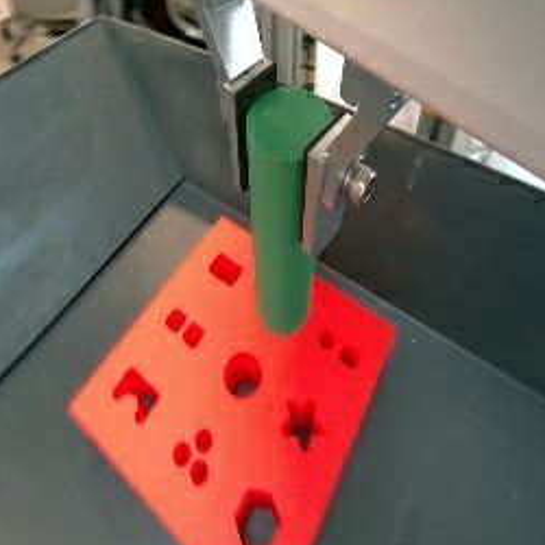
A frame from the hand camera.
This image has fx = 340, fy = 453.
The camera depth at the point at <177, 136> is 488 mm.
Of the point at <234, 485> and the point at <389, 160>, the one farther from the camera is the point at <389, 160>.
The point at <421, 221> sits 354 mm from the camera.
